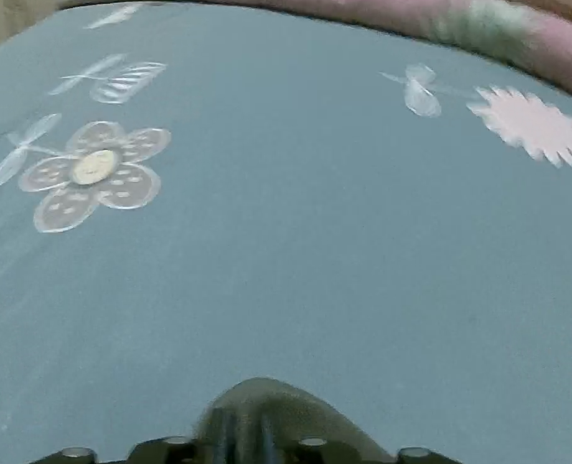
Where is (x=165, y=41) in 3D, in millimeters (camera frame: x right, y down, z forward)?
(-177, -303, 662)

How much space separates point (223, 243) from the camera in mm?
356

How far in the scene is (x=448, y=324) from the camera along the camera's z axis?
29.4 centimetres

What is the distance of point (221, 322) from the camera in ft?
1.005

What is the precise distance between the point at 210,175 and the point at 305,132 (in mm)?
106

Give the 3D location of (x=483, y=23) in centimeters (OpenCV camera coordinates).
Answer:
(26.4, -28.9, 53.9)

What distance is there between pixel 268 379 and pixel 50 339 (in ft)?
0.544

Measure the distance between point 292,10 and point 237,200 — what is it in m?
0.462

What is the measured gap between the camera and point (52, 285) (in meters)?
0.338

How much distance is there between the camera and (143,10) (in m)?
0.809

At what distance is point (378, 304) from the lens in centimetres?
30.9

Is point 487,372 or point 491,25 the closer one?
point 487,372

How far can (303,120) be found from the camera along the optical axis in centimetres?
46.9

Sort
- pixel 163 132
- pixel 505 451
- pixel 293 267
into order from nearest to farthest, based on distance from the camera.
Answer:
pixel 505 451 < pixel 293 267 < pixel 163 132

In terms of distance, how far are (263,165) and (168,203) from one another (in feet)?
0.301

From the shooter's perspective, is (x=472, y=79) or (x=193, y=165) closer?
(x=193, y=165)

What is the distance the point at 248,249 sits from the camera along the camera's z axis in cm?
35.0

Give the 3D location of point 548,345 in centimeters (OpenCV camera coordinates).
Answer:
(18.4, 7.0, 27.7)

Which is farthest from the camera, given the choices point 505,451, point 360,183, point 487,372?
point 360,183

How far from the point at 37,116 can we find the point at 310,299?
1.517 ft

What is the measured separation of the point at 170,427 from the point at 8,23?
5.484 feet

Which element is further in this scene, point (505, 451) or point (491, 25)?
point (491, 25)

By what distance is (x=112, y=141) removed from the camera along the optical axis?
472 mm
